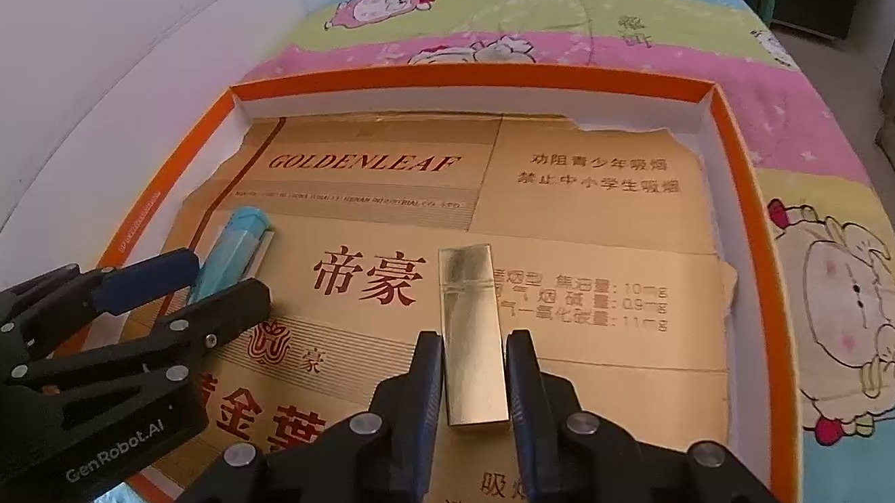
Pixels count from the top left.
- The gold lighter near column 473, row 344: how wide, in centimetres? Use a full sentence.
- For the gold lighter near column 473, row 344, the width is 1.7 centimetres.
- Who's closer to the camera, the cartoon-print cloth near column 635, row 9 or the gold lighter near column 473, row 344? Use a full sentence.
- The cartoon-print cloth near column 635, row 9 and the gold lighter near column 473, row 344 differ in depth, and the closer of them is the gold lighter.
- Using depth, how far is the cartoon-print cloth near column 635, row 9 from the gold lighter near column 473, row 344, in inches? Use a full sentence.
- The Euclidean distance from the cartoon-print cloth near column 635, row 9 to the gold lighter near column 473, row 344 measures 13.2 inches.
